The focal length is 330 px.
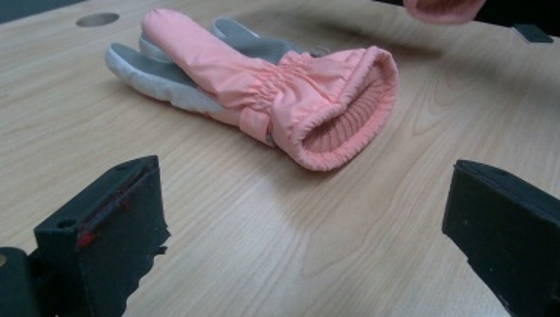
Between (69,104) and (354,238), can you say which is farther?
(69,104)

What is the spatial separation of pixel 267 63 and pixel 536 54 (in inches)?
10.41

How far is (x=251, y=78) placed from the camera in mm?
202

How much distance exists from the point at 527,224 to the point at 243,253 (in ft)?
0.374

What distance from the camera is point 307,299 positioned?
138 mm

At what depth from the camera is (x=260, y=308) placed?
135 mm

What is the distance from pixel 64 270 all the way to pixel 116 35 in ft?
1.186

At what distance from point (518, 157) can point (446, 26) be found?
8.51 inches

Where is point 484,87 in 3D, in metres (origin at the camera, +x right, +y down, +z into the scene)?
(0.162, -0.056, 0.265)

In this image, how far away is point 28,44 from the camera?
1.131 feet

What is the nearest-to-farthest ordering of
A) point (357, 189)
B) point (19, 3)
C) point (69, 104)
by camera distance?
1. point (357, 189)
2. point (69, 104)
3. point (19, 3)

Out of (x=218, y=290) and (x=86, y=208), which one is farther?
(x=218, y=290)

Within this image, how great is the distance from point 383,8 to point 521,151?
27.2cm

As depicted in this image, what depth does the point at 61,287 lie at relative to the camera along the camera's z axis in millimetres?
62

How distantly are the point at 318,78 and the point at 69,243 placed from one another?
15.7cm

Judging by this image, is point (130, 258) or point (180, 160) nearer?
point (130, 258)

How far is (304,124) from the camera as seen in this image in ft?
0.539

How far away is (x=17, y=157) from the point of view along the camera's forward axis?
0.208 m

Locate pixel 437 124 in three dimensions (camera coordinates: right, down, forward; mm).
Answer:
(108, -24, 230)

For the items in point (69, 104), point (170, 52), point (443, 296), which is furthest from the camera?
point (69, 104)

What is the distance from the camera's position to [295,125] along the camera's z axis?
0.167 meters

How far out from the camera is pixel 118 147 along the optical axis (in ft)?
0.704

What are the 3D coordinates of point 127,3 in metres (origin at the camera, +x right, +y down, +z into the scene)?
(-0.206, -0.209, 0.442)
